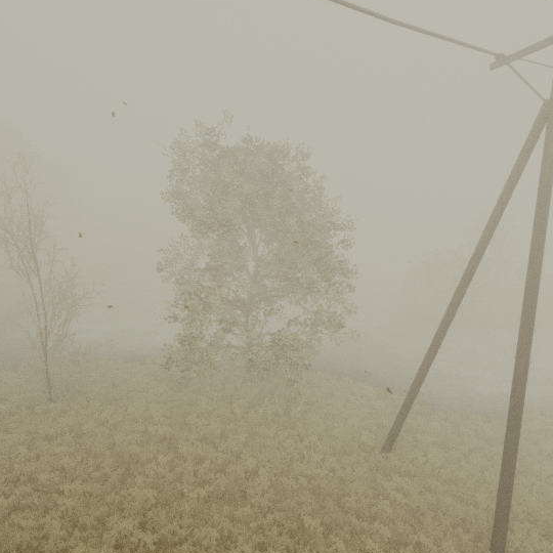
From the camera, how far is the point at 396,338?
25167 millimetres

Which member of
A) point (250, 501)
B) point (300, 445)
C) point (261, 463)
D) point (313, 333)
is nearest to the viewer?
point (250, 501)

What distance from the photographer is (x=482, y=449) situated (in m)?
12.6

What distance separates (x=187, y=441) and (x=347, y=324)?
19.2 metres

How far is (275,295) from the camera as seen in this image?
15515 mm

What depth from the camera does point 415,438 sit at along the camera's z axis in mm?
12724

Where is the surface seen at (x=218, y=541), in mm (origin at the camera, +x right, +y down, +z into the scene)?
(-1426, 6484, 7716)

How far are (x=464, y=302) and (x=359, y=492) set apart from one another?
1017 inches

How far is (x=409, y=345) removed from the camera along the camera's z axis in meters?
23.8

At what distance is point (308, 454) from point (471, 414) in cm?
863

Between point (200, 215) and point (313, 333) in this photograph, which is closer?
point (200, 215)

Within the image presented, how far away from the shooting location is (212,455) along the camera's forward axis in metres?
10.2

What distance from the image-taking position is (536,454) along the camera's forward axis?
12356mm

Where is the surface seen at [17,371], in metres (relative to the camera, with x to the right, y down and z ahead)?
(-12.58, 4.62, 15.06)

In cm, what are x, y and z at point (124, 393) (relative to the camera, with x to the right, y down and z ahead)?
(-676, 522, 1398)

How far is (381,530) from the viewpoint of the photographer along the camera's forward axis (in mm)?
8230

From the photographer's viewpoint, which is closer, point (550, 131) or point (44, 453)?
point (550, 131)

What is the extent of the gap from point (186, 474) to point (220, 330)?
552 cm

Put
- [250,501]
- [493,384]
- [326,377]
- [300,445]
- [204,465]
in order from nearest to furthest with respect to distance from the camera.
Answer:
1. [250,501]
2. [204,465]
3. [300,445]
4. [326,377]
5. [493,384]

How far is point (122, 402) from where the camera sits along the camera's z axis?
42.2 ft
